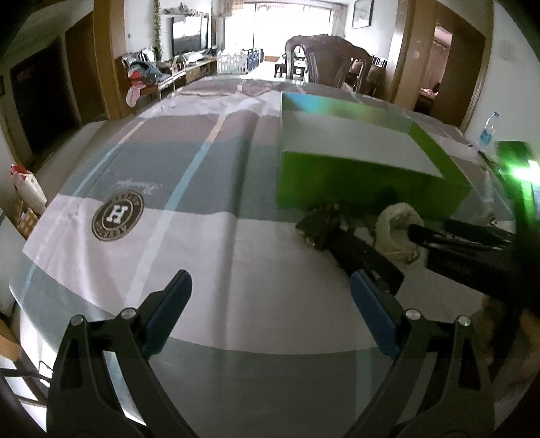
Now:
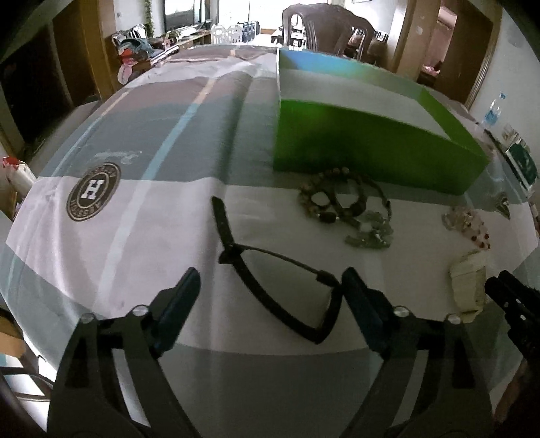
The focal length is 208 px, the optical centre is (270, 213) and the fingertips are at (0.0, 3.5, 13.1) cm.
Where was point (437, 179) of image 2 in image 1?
[421, 208]
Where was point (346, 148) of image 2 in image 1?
[340, 187]
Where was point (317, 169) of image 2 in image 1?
[313, 205]
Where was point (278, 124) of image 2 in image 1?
[282, 170]
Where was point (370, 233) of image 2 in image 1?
[356, 259]
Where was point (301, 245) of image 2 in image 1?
[299, 269]
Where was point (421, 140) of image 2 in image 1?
[409, 178]
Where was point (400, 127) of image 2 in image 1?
[389, 169]
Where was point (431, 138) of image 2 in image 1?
[418, 176]
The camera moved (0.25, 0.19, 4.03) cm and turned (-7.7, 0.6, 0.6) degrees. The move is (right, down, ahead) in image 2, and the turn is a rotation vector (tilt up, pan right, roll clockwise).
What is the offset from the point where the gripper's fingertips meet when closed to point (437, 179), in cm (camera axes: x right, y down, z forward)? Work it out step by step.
Same point in image 1: (421, 208)
Lens distortion: too large to triangulate
Depth by eye ≈ 18.4 cm
Right of the camera ≈ 19.7 cm
Down from the camera ≈ -4.1 cm
From the fingertips = (right, down, depth) − fingertips = (19.7, -4.1, 18.4) − (0.0, 3.5, 13.1) = (19.7, -7.6, 5.3) cm
Would the fingertips close on that exact spot? no
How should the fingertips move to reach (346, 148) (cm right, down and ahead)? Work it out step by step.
Same point in image 1: (340, 187)
Lens distortion: too large to triangulate
Depth by eye ≈ 16.5 cm
Right of the camera ≈ 6.6 cm
Down from the camera ≈ -5.6 cm
From the fingertips = (right, down, depth) − fingertips = (6.6, -5.6, 16.5) − (0.0, 3.5, 13.1) = (6.6, -9.1, 3.4) cm
Would the fingertips close on that exact spot? no
